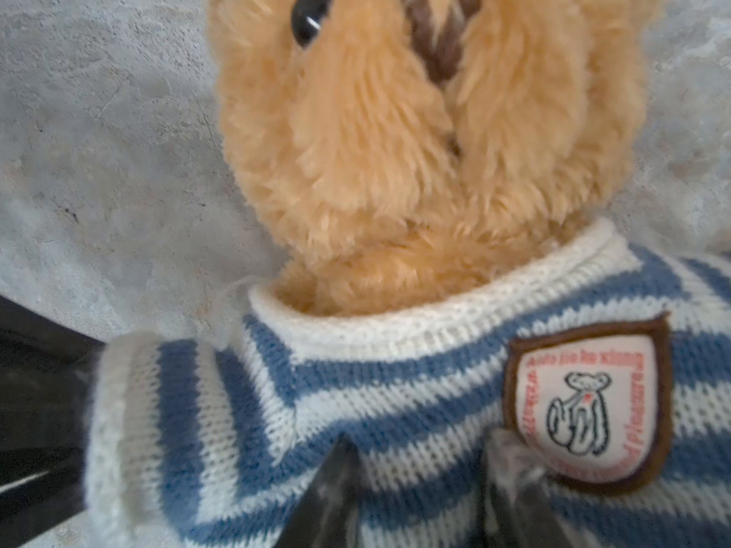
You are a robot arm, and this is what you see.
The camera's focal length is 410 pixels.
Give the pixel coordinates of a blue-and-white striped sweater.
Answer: x=419, y=378
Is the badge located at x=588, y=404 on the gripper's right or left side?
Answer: right
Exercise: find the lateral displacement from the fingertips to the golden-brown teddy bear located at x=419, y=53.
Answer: 0.1 inches right
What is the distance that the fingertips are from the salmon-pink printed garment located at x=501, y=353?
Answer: This image doesn't seem to have a salmon-pink printed garment in it.
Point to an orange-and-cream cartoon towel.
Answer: This photo doesn't show any orange-and-cream cartoon towel.
